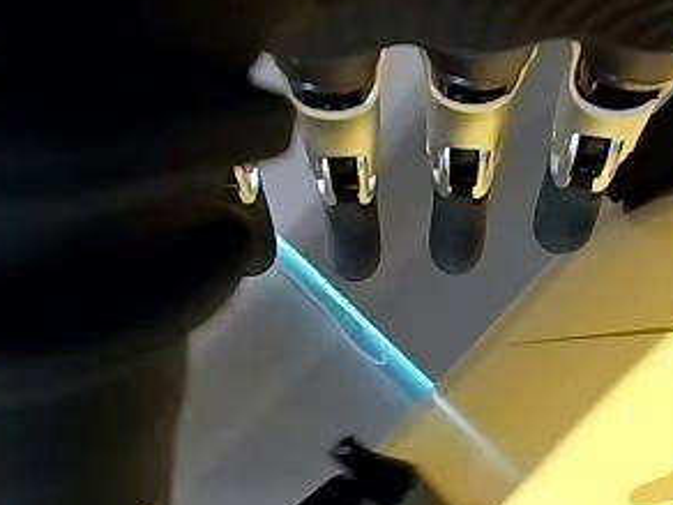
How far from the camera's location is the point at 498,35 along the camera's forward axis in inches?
3.27

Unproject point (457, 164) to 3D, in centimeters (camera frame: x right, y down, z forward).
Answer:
(2.8, -1.9, 16.8)

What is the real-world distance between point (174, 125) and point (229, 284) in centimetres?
1.5

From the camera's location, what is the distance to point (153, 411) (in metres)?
0.067

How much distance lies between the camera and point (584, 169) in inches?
6.03

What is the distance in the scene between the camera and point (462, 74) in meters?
0.145

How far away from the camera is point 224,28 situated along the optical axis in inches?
2.26

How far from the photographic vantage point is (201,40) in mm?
56

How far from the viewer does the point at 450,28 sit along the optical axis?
0.267ft

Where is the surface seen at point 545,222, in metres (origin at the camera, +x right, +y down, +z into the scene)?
(0.049, -0.007, 0.169)

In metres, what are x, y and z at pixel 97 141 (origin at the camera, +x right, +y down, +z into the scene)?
(-0.016, -0.007, 0.053)

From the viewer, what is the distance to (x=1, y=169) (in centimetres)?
5.1

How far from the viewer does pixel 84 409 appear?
2.41 inches
